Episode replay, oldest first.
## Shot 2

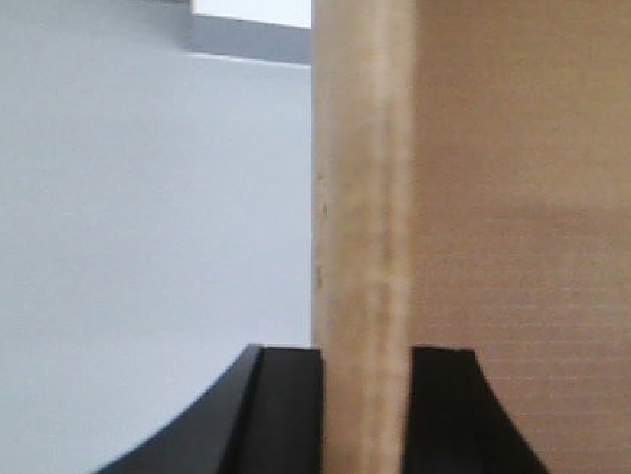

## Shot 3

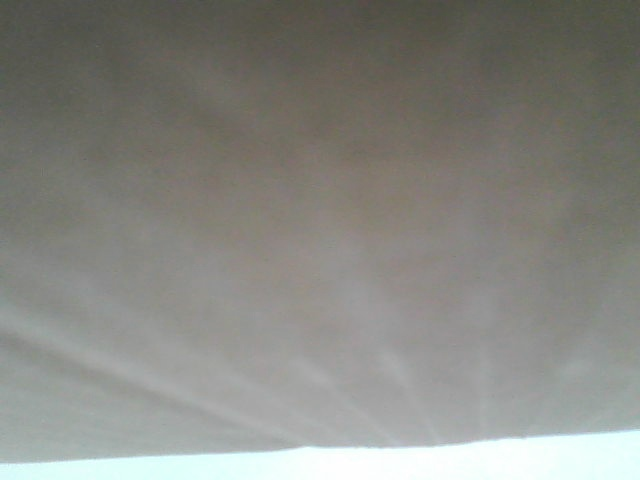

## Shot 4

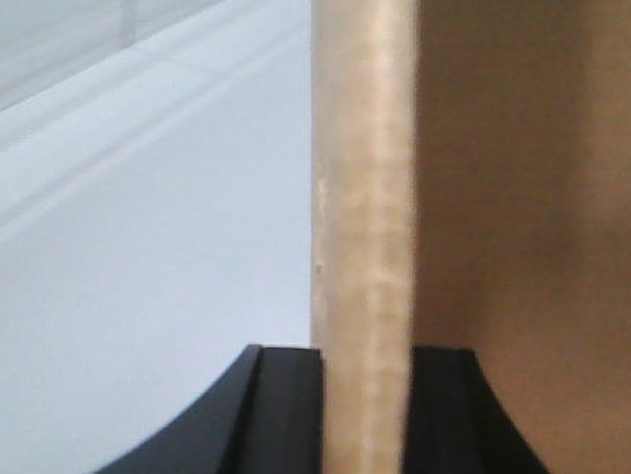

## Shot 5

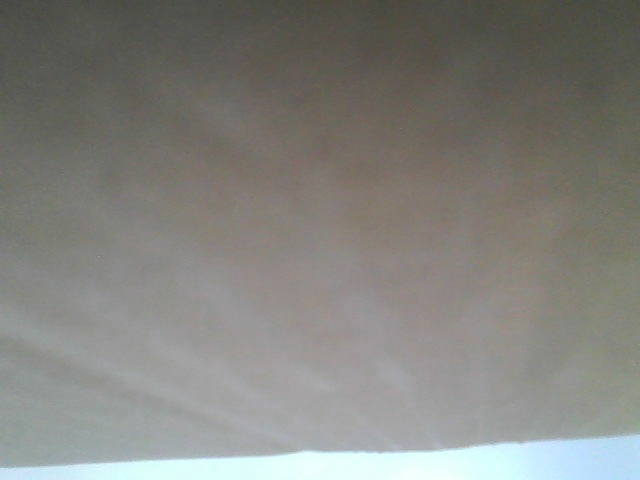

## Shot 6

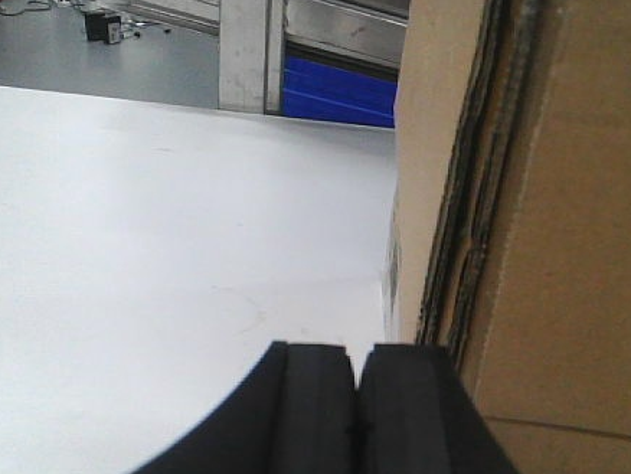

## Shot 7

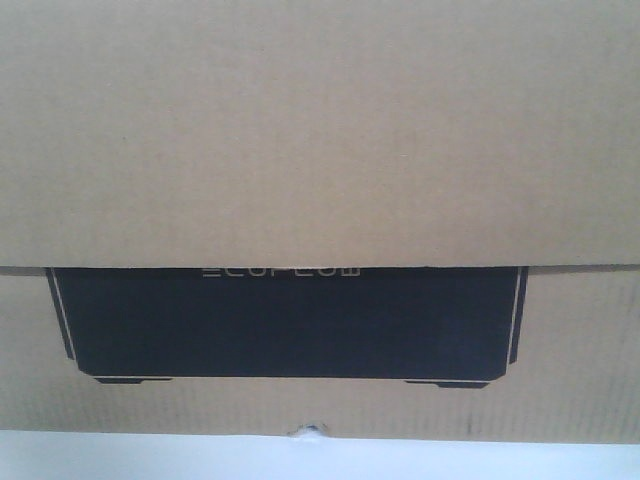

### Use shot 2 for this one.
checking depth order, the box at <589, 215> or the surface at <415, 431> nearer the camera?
The surface at <415, 431>.

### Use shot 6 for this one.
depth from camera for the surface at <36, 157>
~59.8 cm.

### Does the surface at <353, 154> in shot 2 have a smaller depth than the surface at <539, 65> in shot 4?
Yes.

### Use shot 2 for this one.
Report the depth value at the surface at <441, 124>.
~31.3 cm.

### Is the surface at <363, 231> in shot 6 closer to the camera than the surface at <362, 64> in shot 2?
No.

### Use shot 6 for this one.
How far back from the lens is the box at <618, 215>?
~15.4 cm.

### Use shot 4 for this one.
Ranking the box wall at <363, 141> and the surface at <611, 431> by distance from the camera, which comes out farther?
The surface at <611, 431>.

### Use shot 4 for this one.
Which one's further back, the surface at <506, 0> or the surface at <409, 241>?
The surface at <506, 0>.

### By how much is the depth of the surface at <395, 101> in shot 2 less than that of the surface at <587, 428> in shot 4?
23.9 cm.

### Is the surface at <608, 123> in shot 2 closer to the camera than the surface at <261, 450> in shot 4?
No.

